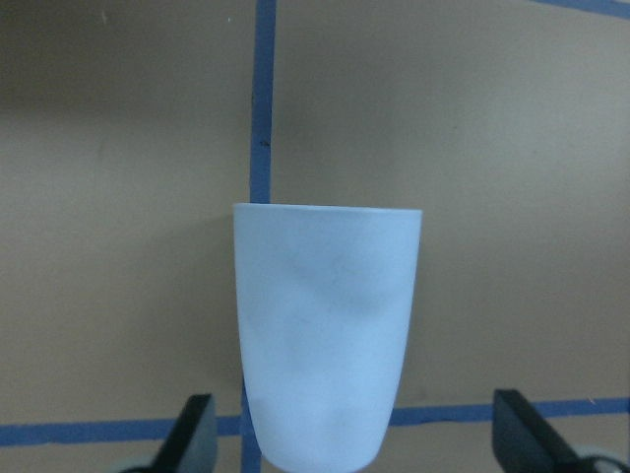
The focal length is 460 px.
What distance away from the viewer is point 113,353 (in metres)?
0.219

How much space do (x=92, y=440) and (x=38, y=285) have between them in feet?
0.256

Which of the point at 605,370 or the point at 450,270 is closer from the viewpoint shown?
the point at 450,270

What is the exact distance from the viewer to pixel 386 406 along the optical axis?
0.653 ft

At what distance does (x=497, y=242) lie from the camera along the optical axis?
0.267 meters

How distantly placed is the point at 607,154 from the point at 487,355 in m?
0.148

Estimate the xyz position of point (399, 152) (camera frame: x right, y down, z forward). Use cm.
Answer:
(4.6, -4.8, 25.3)

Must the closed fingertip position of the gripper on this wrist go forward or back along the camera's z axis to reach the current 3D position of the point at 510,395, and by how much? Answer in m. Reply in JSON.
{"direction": "back", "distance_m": 0.023}

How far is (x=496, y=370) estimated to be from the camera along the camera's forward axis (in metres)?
0.267

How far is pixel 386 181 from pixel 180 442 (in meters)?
0.175

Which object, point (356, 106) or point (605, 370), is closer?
point (356, 106)

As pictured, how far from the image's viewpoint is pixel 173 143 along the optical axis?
22.6 cm

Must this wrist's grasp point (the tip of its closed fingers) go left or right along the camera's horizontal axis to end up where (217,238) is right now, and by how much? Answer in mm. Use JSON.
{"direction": "left", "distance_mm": 62}

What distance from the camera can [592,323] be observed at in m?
0.282

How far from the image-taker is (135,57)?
0.222m

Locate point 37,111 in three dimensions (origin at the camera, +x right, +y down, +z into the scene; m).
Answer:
(-0.130, -0.059, 0.212)

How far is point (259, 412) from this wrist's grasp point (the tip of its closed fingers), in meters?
0.054

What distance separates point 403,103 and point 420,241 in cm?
7.7

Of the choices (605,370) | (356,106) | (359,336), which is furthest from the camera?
(605,370)

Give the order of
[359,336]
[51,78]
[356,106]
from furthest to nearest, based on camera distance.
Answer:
[356,106]
[51,78]
[359,336]

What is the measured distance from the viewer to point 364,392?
0.184 m

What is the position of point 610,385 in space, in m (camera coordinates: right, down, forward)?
(0.185, 0.093, 0.285)

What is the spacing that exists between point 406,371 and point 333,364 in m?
0.091

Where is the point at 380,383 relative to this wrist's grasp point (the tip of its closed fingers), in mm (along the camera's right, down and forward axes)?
(14, 3, 29)

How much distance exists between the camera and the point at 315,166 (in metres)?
0.242

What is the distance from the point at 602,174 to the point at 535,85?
0.072 meters

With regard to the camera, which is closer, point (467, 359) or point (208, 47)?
point (208, 47)
